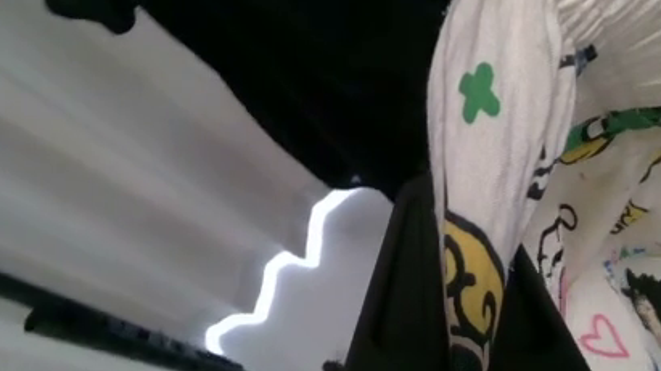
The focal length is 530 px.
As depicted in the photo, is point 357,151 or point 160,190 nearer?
point 357,151

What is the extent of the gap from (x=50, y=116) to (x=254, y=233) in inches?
21.74

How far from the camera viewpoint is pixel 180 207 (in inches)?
50.02

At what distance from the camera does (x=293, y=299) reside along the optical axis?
52.03 inches

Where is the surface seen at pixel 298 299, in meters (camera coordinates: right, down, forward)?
(-0.076, 0.286, 1.314)

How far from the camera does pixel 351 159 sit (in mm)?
690

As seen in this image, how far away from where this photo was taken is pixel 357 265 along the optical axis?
4.203ft

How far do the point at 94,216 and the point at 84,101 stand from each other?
242 millimetres

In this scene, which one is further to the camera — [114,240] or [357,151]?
[114,240]

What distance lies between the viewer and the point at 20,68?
38.17 inches

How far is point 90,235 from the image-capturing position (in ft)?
3.79

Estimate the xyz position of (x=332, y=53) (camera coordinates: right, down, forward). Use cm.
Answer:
(0.3, -13.1, 53.1)

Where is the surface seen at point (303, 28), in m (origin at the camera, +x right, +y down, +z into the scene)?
(-0.024, -0.149, 0.508)

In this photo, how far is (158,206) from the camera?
123.8 cm

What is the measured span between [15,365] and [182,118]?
0.61 meters

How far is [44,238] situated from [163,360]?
613 millimetres

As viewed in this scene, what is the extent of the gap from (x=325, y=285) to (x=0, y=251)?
665 millimetres

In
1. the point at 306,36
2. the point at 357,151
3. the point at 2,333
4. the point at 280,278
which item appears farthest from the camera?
the point at 280,278

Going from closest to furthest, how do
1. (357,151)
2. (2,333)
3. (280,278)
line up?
(357,151), (2,333), (280,278)

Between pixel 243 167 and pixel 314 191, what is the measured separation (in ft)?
0.70

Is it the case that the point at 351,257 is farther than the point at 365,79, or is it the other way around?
the point at 351,257

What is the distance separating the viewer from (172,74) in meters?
1.14

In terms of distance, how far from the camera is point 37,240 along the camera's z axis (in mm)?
1103
